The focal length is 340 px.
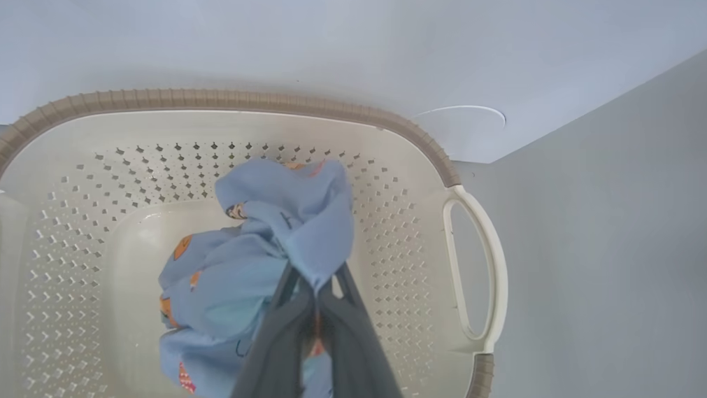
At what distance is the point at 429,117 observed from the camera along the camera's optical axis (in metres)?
0.306

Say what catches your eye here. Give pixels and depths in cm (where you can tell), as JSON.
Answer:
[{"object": "basket", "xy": [193, 98], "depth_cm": 20.6}, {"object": "pale handle", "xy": [477, 261]}]

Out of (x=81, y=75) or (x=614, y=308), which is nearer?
(x=81, y=75)

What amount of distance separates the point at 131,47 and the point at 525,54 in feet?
0.787

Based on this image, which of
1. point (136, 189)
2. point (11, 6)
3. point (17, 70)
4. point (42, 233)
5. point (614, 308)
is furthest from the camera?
point (614, 308)

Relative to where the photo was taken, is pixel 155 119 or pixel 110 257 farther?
pixel 110 257

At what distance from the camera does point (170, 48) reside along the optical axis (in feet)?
0.590

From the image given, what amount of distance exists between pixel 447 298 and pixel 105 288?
0.890 ft

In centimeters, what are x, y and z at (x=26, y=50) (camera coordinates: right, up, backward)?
(-17.5, 8.0, -16.3)

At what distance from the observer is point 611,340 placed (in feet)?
1.542

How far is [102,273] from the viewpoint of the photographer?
0.887 feet

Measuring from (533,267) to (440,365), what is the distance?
0.896 feet

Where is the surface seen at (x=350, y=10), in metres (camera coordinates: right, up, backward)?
(-0.002, 0.096, -0.173)

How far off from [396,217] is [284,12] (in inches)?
6.76

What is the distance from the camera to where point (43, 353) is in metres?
0.213

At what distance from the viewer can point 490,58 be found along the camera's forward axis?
23.0cm

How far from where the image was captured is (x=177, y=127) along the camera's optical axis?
0.212m

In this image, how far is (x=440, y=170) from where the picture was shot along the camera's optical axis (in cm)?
24.3
